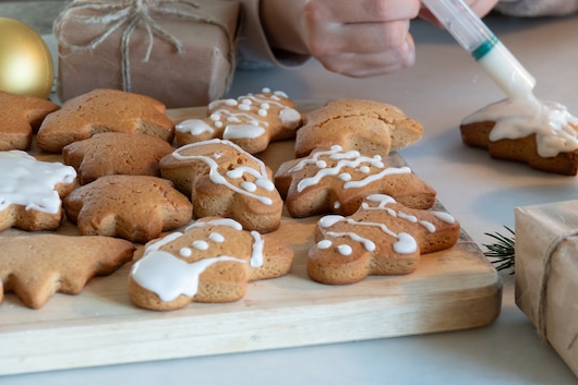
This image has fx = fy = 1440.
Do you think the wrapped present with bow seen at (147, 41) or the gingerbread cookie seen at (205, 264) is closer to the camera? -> The gingerbread cookie
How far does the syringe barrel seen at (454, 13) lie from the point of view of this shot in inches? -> 33.7in
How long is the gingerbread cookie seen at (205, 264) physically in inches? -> 3.1in
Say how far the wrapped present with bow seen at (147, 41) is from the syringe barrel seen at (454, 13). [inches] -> 7.8in
